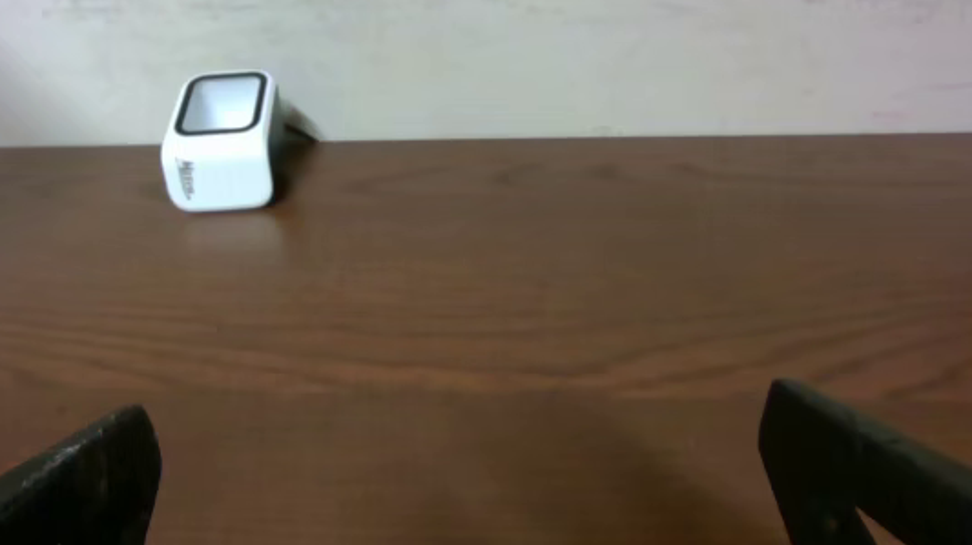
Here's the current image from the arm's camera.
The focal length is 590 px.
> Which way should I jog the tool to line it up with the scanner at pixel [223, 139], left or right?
Left
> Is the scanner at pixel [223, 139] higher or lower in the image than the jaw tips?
Higher
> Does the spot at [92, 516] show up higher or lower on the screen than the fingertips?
Lower
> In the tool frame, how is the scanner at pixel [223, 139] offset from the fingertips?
Left: 179 mm / down: 56 mm / forward: 385 mm
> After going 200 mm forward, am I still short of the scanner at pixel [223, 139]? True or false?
True
